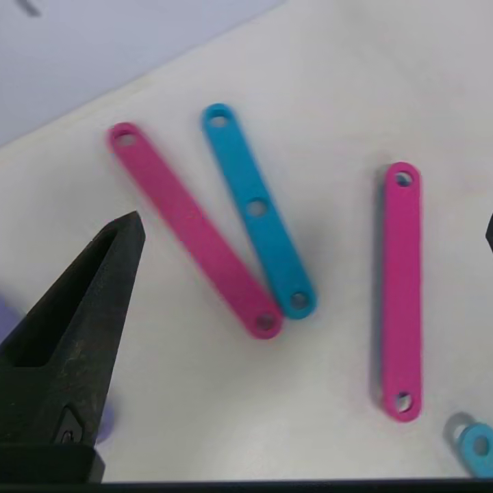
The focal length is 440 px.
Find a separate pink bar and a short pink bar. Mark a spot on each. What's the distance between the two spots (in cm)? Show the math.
Separate pink bar: at (401, 291), depth ~ 22.3 cm
Short pink bar: at (194, 229), depth ~ 21.4 cm
Gap across the image ~ 10.7 cm
Depth gap = 22.3 - 21.4 = 0.9 cm
Total distance = sqrt(gap across the image**2 + depth gap**2) = sqrt(10.7**2 + 0.9**2) = 10.7 cm
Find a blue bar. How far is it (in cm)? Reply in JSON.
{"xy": [257, 208], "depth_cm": 22.8}
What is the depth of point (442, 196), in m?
0.251
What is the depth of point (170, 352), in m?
0.204
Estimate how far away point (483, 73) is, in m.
0.278
